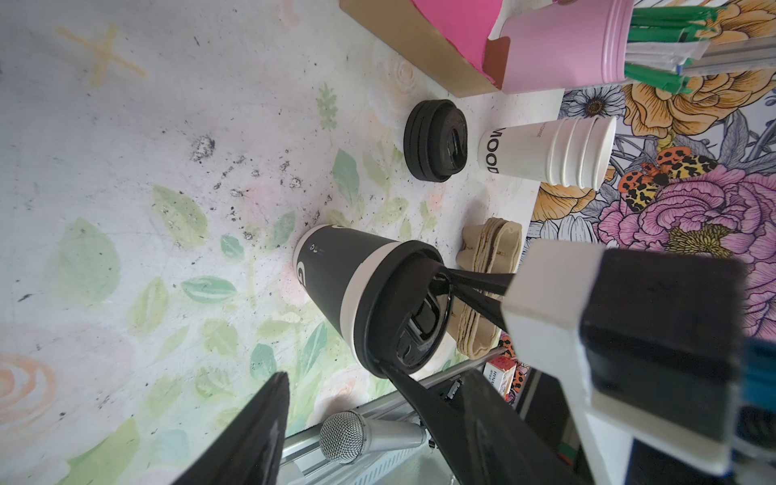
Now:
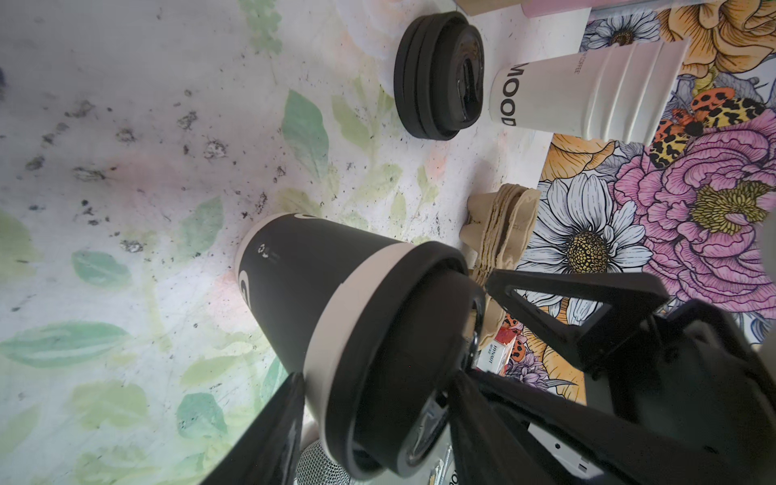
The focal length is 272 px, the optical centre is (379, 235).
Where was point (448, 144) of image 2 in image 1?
[443, 185]
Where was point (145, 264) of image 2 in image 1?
[252, 248]
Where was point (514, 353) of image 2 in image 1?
[516, 384]
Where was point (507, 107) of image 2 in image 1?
[491, 159]
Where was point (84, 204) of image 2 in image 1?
[231, 209]
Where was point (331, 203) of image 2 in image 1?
[358, 222]
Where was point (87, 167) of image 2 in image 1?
[236, 189]
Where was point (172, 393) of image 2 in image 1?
[251, 339]
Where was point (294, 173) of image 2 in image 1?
[337, 200]
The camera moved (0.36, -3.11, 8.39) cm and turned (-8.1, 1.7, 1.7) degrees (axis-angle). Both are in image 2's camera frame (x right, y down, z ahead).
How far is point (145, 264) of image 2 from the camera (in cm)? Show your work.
Match in image 1: (252, 248)
Lens distortion: small
With the camera's turn undone = (252, 248) rotated by (8.1, -1.7, -1.7) degrees = (242, 213)
Disparity in x = 242 - 145 = 97 px
Pixels from centre = 242 - 379 = -137 px
Depth = (focal length · move right - pixels from centre · move ahead) / disparity = (272 · 0.36 - (-137) · 8.39) / 97 = (97.92 - (-1149.43)) / 97 = 1247.35 / 97 = 12.9 cm
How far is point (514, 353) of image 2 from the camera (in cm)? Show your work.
Match in image 1: (516, 384)
Lens distortion: small, but non-square pixels can throw off triangulation
Depth ≈ 73.6 cm
